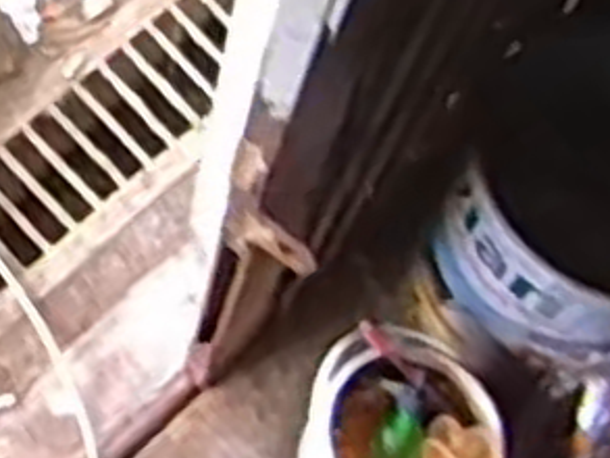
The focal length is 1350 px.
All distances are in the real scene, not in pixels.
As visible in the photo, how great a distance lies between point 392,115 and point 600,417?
0.439 meters

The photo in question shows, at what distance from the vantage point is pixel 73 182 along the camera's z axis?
1.624 metres

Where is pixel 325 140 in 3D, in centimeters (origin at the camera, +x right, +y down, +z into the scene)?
(1.6, -7.2, 110.6)

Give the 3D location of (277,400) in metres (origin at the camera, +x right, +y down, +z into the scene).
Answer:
(-0.033, 0.191, 1.541)

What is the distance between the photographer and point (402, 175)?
1564 millimetres

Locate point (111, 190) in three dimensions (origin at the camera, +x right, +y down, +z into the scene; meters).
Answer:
(-0.235, -0.046, 1.630)

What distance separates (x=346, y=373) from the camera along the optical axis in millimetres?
1369

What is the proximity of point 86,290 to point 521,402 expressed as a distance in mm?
497

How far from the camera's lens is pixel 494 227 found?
126.6 centimetres

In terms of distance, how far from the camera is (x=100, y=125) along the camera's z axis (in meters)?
1.662

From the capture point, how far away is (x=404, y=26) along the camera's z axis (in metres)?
1.018

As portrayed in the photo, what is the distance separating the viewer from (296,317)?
154.8 centimetres

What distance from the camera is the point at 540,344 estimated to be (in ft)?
4.487

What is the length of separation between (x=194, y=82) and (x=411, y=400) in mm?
528

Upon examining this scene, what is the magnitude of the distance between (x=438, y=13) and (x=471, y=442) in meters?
0.505

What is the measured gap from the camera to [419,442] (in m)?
1.364

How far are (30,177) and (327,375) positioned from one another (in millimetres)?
473
